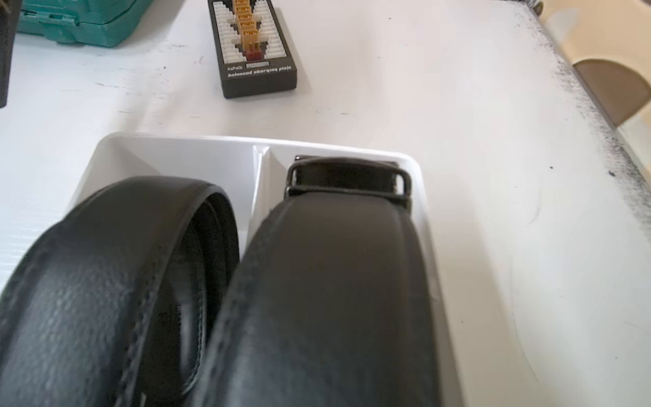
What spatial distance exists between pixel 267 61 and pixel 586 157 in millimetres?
286

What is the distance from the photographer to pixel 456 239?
26.1cm

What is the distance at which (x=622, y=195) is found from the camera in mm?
310

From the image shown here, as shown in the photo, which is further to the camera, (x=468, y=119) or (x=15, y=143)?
(x=468, y=119)

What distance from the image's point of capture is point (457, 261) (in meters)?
0.25

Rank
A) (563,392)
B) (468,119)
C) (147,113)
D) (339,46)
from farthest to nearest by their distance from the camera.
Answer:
(339,46)
(468,119)
(147,113)
(563,392)

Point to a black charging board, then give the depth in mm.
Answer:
(255, 46), 313 mm

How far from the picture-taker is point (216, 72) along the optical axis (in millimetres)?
320

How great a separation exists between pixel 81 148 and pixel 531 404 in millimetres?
335

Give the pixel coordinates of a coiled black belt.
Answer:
[100,304]

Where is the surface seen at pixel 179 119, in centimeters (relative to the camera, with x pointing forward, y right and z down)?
(28.0, -12.6, -6.7)

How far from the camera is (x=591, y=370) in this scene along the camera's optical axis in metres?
0.23

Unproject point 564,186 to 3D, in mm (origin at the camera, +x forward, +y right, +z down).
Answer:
(305, 186, -14)

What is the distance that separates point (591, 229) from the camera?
0.28m

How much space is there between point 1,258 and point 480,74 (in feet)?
1.42

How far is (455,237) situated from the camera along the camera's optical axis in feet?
0.86

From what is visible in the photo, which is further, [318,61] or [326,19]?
[326,19]

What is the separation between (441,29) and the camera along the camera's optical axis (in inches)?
16.34

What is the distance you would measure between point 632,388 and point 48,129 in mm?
424
